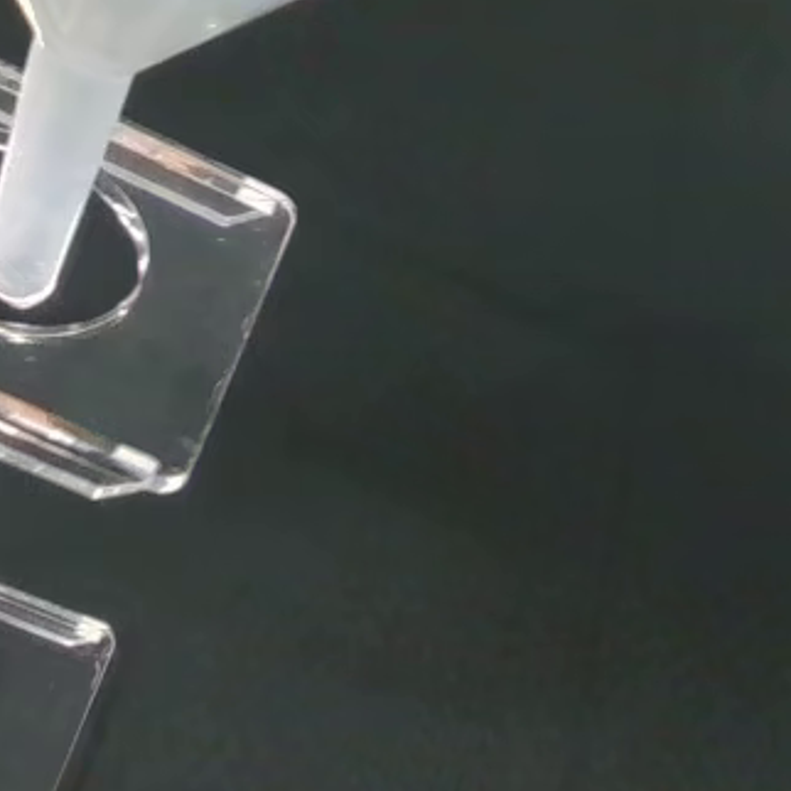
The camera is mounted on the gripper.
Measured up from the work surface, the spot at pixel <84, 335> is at 0.180 m.
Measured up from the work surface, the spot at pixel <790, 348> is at 0.000 m.
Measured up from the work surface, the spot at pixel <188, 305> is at 0.179 m.
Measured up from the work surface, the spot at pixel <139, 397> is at 0.179 m.
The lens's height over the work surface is 0.361 m.
